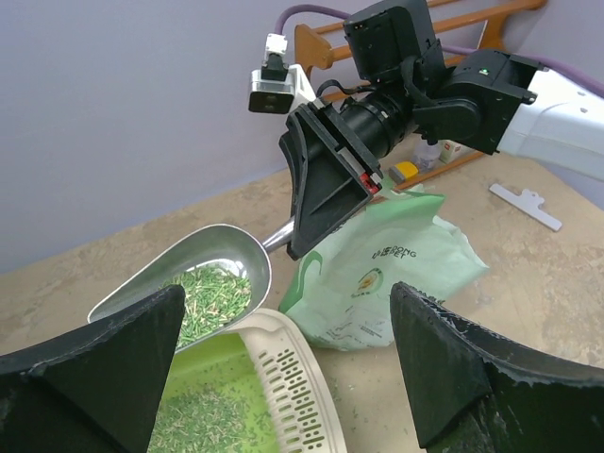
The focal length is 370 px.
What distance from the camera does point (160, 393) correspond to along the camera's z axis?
0.123 m

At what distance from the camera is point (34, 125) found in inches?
21.57

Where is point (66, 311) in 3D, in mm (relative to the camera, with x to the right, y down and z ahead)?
(-415, 142, 628)

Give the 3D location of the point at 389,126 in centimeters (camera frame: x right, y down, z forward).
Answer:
(7.5, -9.4, 33.4)

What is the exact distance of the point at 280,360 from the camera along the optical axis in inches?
18.98

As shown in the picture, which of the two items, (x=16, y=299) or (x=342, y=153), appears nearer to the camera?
(x=342, y=153)

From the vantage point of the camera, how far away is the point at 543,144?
0.291m

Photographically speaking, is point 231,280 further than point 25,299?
No

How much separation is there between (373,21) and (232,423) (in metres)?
0.514

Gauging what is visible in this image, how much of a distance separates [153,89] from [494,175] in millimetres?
703

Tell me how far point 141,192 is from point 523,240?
0.741 metres

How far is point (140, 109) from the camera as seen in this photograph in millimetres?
606

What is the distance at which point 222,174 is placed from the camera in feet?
2.540

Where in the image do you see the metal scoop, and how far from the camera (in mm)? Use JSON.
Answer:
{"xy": [203, 275], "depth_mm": 306}

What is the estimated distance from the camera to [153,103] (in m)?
0.609

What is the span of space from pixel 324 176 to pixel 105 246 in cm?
57.5

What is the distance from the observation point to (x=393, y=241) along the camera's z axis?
1.363 feet

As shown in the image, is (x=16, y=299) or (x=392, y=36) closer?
(x=392, y=36)
